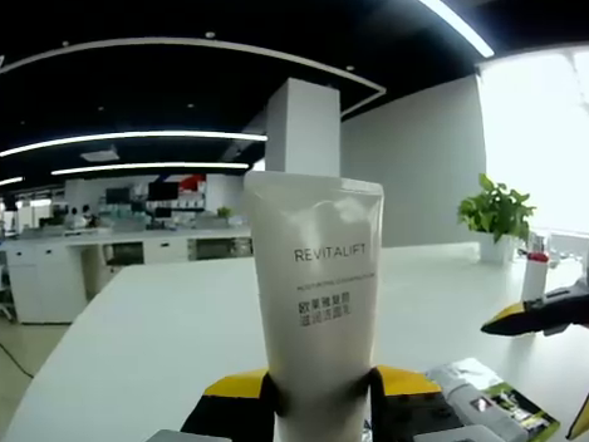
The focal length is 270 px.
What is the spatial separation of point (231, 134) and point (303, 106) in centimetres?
211.2

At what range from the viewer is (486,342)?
0.914 ft

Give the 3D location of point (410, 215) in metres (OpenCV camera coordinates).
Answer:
(1.317, -0.083, 2.845)

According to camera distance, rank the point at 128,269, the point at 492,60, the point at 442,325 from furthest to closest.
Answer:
1. the point at 492,60
2. the point at 128,269
3. the point at 442,325

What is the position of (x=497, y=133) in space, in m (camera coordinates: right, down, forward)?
(1.938, -0.920, 1.928)

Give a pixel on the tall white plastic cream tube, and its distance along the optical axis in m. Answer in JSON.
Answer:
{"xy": [315, 309], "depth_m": 0.082}

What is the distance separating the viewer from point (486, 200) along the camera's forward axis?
88.4 centimetres

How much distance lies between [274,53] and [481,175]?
2.49m

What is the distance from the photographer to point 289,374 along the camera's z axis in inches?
3.32

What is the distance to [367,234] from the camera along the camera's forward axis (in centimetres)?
8.9

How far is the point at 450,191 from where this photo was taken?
238.9 cm

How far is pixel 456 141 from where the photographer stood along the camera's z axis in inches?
90.71

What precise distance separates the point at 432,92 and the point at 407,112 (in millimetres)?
432

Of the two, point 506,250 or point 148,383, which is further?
point 506,250

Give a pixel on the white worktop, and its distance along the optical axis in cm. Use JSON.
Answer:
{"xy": [142, 347], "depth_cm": 28.5}

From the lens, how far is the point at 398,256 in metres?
1.04

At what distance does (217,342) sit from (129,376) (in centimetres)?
13.7

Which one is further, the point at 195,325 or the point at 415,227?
the point at 415,227

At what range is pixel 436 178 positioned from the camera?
253.8 cm
